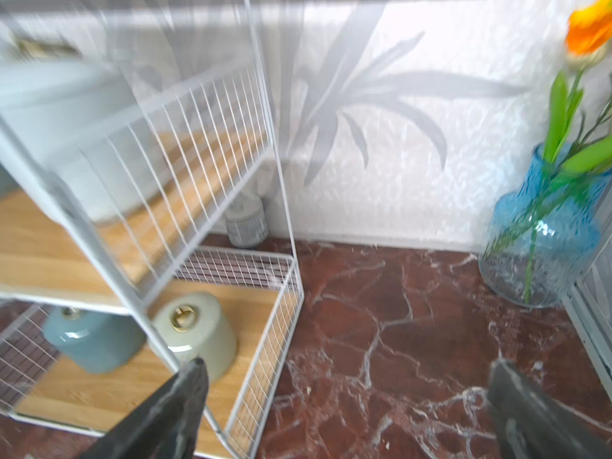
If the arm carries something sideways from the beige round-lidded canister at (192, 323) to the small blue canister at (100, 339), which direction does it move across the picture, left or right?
left
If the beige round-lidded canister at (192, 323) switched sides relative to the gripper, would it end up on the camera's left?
no
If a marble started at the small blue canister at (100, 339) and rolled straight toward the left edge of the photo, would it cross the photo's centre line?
no
